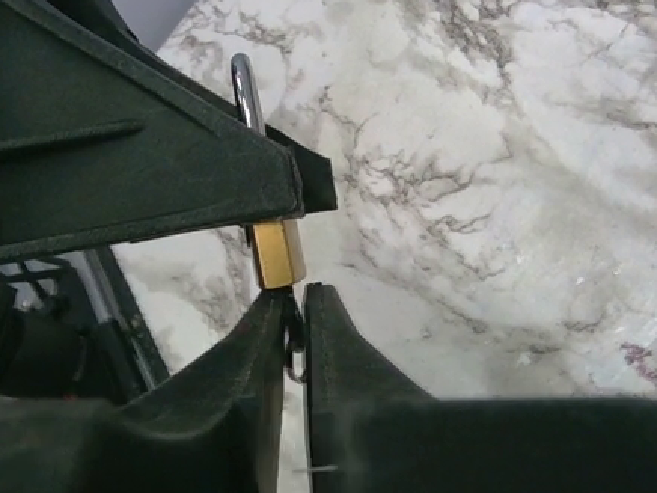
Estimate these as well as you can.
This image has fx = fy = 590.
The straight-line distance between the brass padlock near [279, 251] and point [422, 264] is 20.6 centimetres.
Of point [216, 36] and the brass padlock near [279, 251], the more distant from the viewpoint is point [216, 36].
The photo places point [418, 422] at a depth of 3.4 centimetres.
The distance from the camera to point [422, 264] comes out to 32.5 centimetres.
